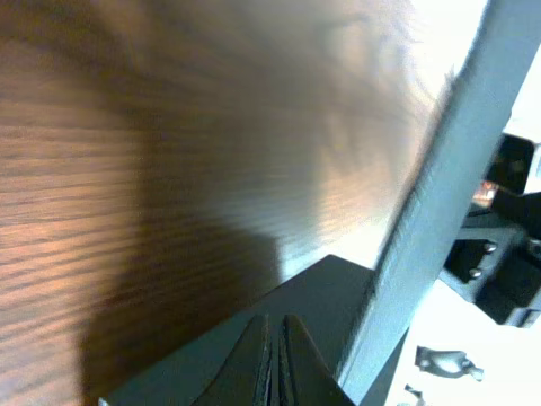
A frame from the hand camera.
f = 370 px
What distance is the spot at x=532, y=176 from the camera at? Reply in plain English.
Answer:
9.8 inches or so.
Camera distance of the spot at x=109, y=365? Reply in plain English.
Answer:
Its depth is about 6.8 inches.
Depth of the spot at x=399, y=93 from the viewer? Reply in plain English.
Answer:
About 19.3 inches from the camera.
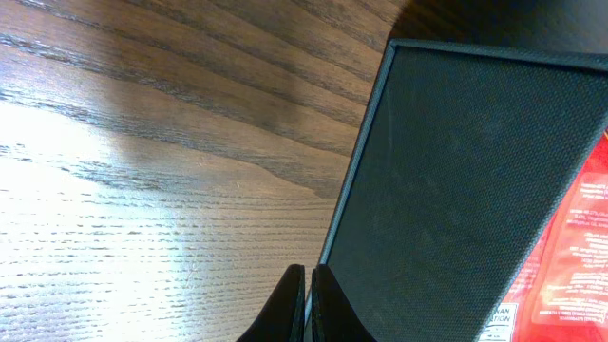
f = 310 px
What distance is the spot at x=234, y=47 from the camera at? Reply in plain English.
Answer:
4.1 inches or so.
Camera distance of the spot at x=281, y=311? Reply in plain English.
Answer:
Its depth is about 2.5 inches.
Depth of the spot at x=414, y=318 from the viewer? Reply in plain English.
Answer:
About 4.6 inches from the camera.
